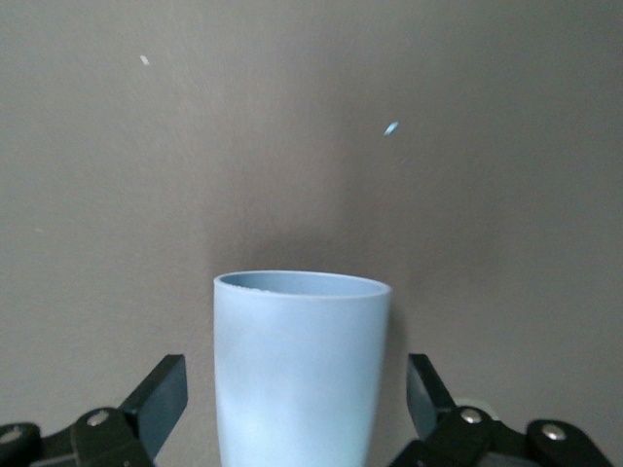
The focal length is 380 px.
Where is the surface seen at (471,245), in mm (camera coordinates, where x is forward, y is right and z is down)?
(215, 90, 6)

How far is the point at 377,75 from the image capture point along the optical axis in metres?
0.223

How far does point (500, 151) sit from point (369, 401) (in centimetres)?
15.9

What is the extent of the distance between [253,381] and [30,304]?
15.0cm

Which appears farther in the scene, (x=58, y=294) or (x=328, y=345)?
(x=58, y=294)

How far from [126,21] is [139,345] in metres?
0.190

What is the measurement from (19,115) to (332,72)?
18.3 cm

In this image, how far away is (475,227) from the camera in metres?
0.216

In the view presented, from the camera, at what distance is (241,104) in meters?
0.219

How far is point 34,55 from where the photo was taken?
21.9 centimetres

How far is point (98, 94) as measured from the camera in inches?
8.58

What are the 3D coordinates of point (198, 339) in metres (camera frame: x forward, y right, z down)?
(0.206, -0.064, 0.057)

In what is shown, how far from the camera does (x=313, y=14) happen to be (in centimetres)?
22.6

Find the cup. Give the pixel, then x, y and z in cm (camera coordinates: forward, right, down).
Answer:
[297,376], at (13.6, -0.6, 5.1)

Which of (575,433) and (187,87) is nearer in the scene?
(575,433)

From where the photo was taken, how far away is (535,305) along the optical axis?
21.2 centimetres

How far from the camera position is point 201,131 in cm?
21.7

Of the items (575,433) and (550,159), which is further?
(550,159)
